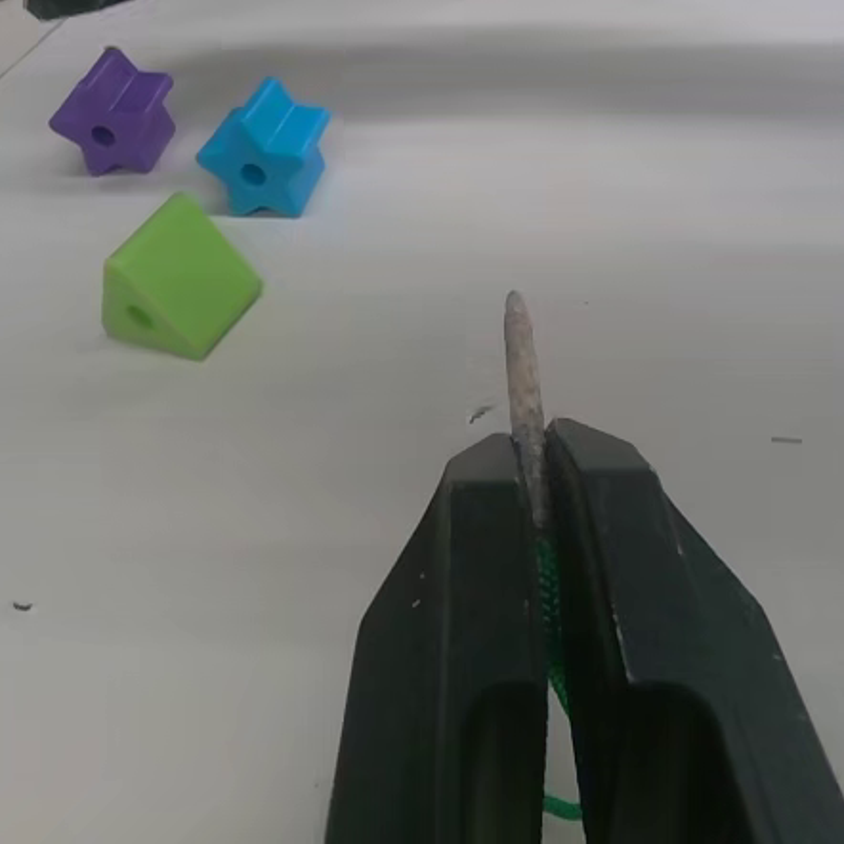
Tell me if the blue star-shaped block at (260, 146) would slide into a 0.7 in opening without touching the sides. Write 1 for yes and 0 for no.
0
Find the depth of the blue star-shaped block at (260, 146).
About 0.212 m from the camera.
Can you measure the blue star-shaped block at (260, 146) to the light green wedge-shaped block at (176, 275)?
~0.051 m
